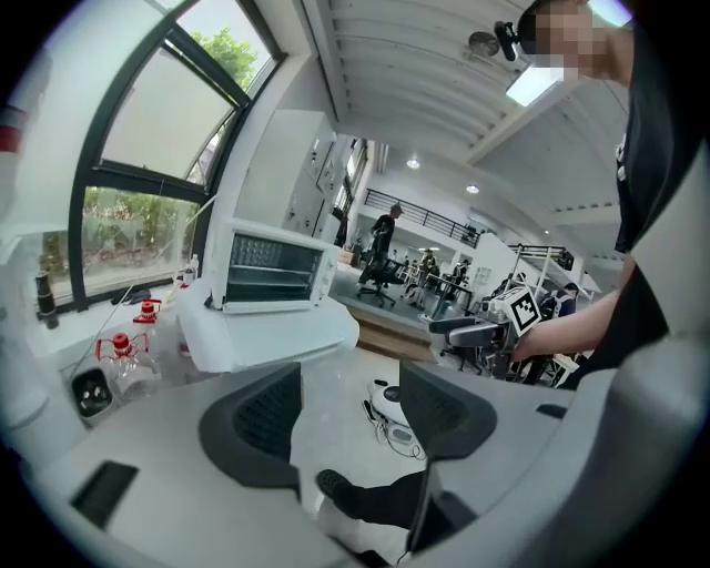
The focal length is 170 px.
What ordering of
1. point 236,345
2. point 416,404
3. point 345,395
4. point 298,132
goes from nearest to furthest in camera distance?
point 416,404 < point 236,345 < point 298,132 < point 345,395

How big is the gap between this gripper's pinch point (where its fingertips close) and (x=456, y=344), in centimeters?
23.2

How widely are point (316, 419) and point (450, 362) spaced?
2.089 m

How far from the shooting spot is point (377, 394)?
1.070 meters

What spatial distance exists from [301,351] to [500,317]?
1.506 ft

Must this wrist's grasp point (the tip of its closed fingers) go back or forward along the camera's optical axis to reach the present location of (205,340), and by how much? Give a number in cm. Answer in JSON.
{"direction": "forward", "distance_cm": 21.9}

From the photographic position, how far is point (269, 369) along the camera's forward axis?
7.5cm

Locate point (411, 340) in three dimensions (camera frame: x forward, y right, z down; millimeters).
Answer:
(2075, 747, 791)

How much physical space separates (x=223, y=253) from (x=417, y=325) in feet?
8.327

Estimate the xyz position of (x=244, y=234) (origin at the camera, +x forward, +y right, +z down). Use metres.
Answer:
(0.413, -0.306, -0.127)

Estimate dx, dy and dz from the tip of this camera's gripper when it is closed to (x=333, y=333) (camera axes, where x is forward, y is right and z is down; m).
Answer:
(0.449, -0.079, 0.130)

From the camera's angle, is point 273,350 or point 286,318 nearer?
point 273,350

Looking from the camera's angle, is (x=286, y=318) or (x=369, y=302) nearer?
(x=286, y=318)

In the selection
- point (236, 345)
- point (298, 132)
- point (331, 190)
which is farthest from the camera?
point (331, 190)

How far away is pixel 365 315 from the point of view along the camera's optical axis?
7.268ft

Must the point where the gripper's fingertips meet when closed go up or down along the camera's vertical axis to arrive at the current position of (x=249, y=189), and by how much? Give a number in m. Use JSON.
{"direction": "up", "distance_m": 0.694}

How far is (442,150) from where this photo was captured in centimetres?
184.0

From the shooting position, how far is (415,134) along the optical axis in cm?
184.2

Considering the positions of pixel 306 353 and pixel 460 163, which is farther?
pixel 460 163

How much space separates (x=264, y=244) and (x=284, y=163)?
2.747ft

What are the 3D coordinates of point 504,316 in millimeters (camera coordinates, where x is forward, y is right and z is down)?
(245, 276, 68)

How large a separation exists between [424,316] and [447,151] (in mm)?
2576

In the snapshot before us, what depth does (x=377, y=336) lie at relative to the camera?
6.493 ft

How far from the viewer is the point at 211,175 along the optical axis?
0.912 m

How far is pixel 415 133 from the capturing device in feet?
6.019

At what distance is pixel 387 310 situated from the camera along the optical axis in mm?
2605

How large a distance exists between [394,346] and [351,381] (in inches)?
31.16
